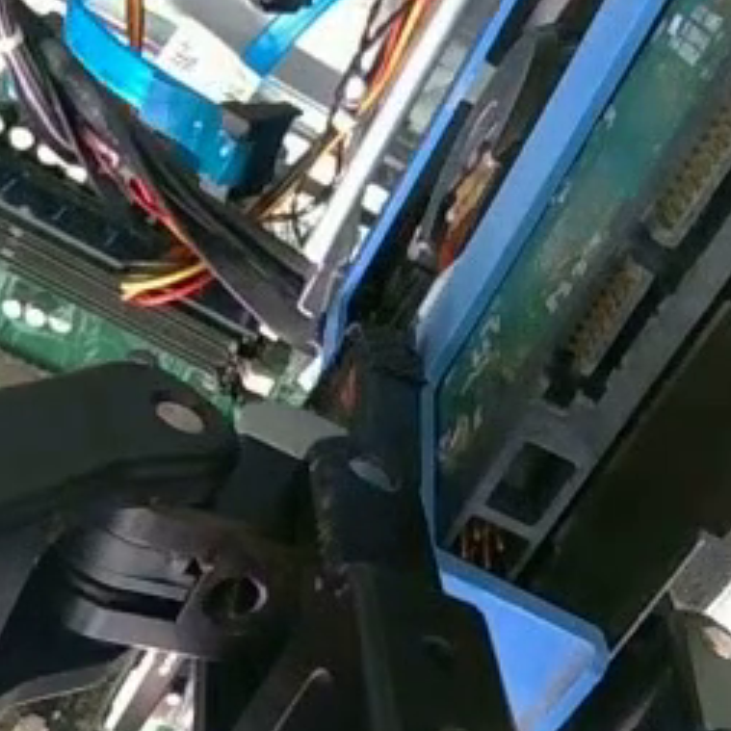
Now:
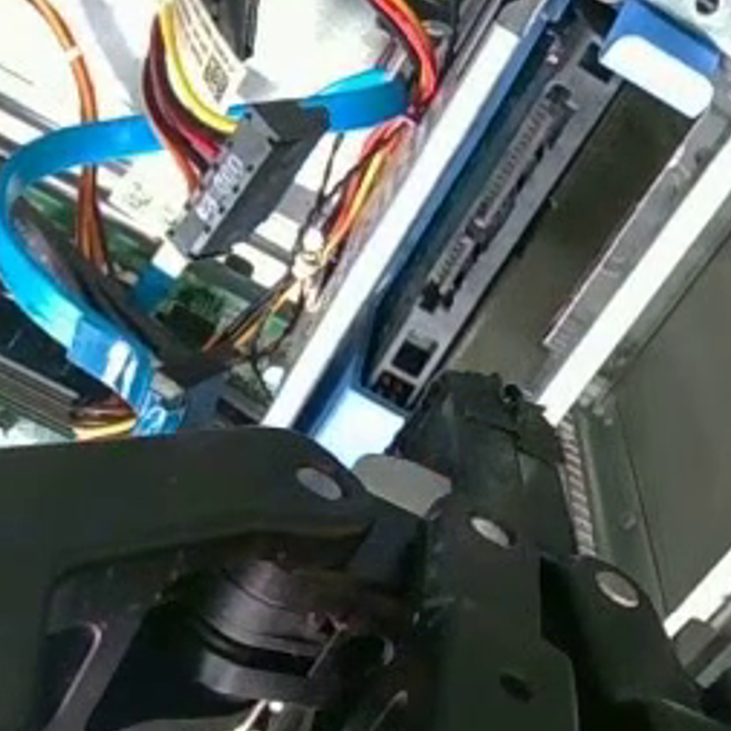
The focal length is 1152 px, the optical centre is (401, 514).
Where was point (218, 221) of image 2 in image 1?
out of view
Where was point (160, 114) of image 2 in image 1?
out of view
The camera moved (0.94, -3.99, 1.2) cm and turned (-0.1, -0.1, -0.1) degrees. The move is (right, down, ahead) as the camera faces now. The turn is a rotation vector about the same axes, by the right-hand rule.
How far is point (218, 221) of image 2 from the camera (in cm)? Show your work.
In image 1: out of view, so can't triangulate
Depth by eye: about 15.4 cm
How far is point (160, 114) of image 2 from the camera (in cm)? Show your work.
In image 1: out of view, so can't triangulate
Depth by eye: about 16.9 cm
